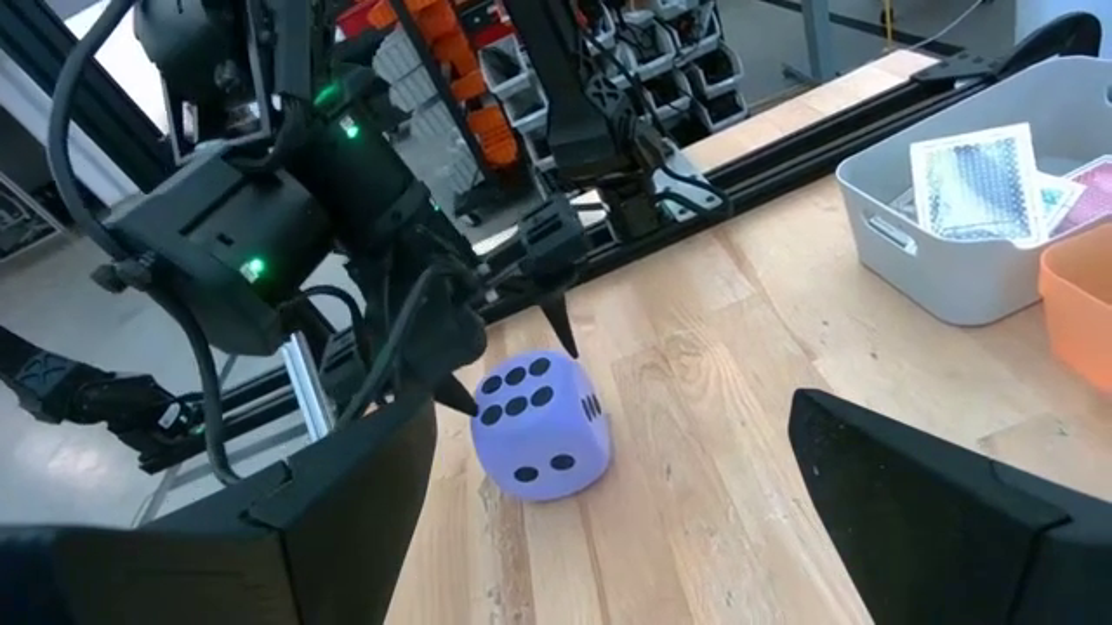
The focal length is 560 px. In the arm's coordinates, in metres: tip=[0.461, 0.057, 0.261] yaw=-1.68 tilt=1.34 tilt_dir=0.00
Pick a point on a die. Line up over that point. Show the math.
Die: pixel (542, 426)
Going straight down, the gripper lands: below the picture
Error right in the picture ~ -0.099 m
Error up in the picture ~ 0.175 m
Picture right, in the arm's axes = (cos(yaw), sin(yaw)) = (cos(-1.68), sin(-1.68)) = (-0.109, -0.994)
Picture up, in the arm's axes = (-sin(yaw), cos(yaw)) = (0.994, -0.109)
Move = error right * picture right + error up * picture up = -0.099 * (-0.109, -0.994) + 0.175 * (0.994, -0.109) = (0.185, 0.079) m
Goal = tip + move = (0.461, 0.057) + (0.185, 0.079) = (0.646, 0.136) m
Length of the move = sqrt(0.185**2 + 0.079**2) = 0.201 m
Already lined up (within 0.02 m)? 0.201 >= 0.02, so no
